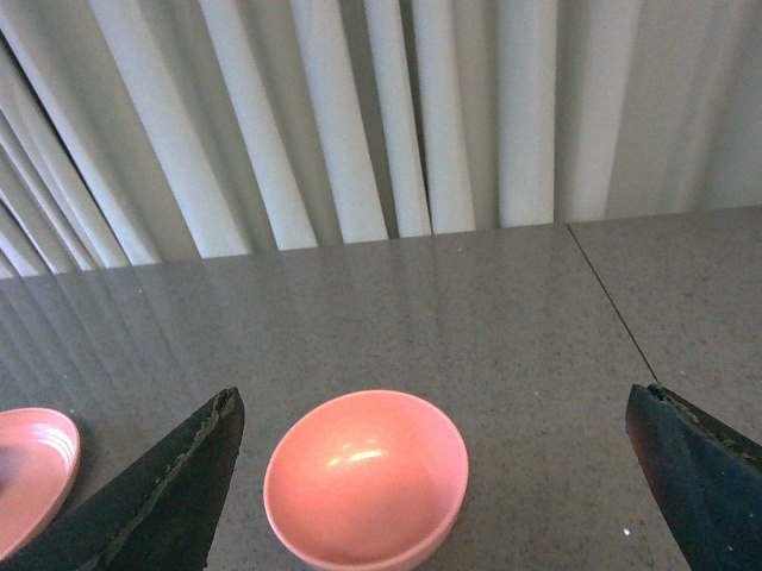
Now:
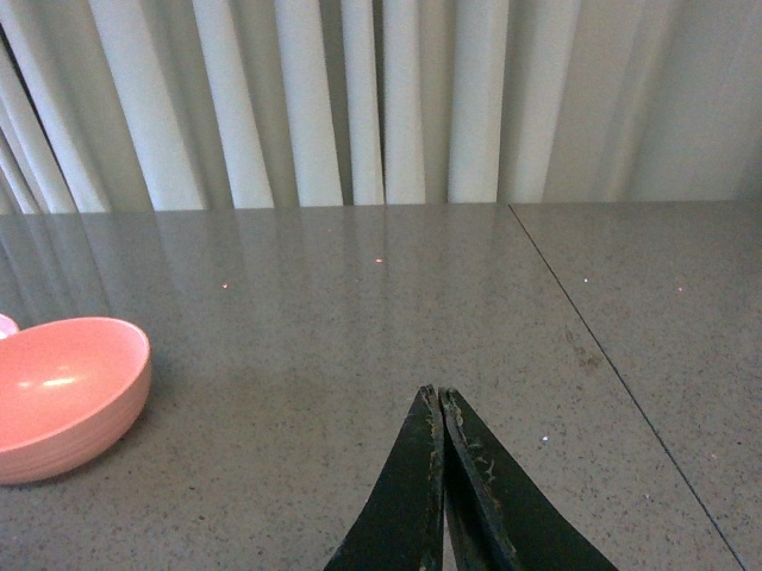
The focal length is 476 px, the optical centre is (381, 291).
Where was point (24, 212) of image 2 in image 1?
[82, 269]
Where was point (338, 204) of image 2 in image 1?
[383, 238]
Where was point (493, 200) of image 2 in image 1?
[550, 221]
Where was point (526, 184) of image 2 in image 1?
[586, 200]
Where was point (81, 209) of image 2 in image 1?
[133, 263]
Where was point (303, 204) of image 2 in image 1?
[346, 240]
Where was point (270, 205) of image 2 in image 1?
[314, 244]
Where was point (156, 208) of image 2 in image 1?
[203, 257]
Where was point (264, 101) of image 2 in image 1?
[299, 139]
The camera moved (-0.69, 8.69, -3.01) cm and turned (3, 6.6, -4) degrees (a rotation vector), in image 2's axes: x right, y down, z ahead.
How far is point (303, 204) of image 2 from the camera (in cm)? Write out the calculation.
Match in image 1: (346, 240)
Lens distortion: small
With the camera's turn undone = (346, 240) rotated by (-3, -6.6, 4) degrees = (293, 260)
Shift in y = 260 - 204 = 56 px
Pixels from centre = 260 - 291 = -31 px
Depth = (focal length * move down - pixels from centre * move ahead) / shift = (476 * 8.69 - (-31) * (-3.01)) / 56 = (4136.44 - 93.31) / 56 = 4043.13 / 56 = 72.2 cm
